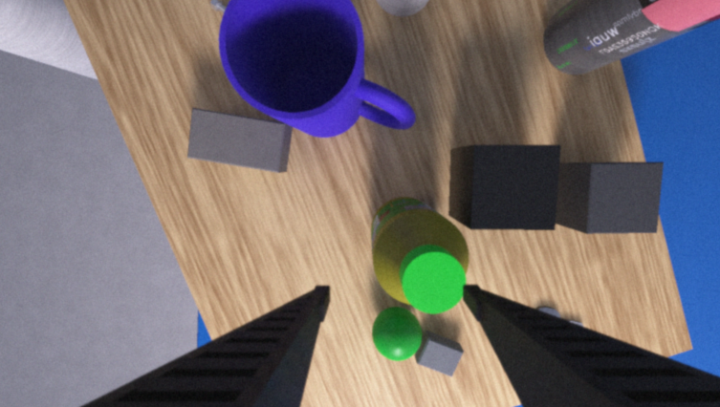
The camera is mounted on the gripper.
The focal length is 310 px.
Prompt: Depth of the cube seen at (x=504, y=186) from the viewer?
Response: ~0.196 meters

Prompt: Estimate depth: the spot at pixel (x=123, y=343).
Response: ~1.299 meters

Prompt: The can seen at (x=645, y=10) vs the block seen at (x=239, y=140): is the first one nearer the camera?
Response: yes

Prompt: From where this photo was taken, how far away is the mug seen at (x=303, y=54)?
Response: ~0.228 meters

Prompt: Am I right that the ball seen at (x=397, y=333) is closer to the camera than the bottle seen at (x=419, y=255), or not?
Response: no

